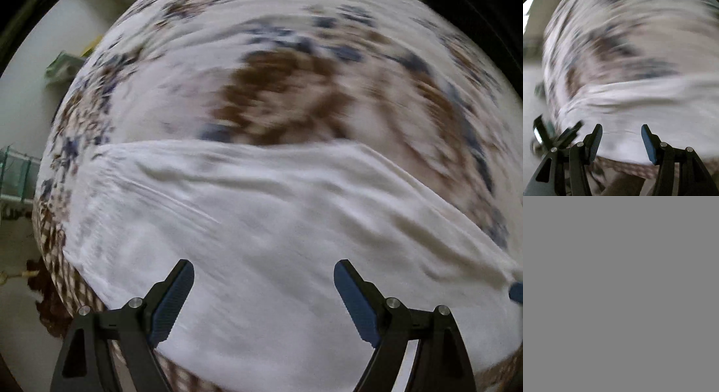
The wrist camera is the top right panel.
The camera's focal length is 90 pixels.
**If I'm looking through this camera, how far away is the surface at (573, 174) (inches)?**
That's 1.4 inches.

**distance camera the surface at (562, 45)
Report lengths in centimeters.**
Around 23.9 centimeters.

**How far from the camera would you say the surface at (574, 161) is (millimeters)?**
The surface at (574, 161) sits about 49 millimeters away.

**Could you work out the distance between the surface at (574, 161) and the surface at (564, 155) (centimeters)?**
Approximately 2.1 centimeters.

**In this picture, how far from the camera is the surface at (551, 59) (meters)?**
I'd estimate 0.324 meters.

